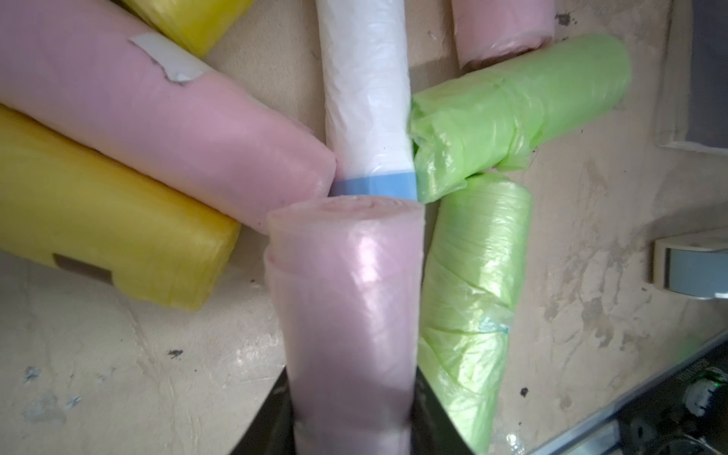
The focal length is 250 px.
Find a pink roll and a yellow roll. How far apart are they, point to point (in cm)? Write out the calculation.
Pink roll: at (137, 100), depth ≈ 8.7 cm
Yellow roll: at (89, 218), depth ≈ 9.0 cm
Difference across the image ≈ 4.3 cm
Depth difference = 9.0 − 8.7 = 0.3 cm
Distance = √(difference across the image² + depth difference²) = √(4.3² + 0.3²) = 4.3 cm
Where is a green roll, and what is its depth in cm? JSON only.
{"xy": [481, 119], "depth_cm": 11.8}
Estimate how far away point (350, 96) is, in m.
0.117
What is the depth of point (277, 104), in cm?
13.8
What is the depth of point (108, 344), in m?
0.130
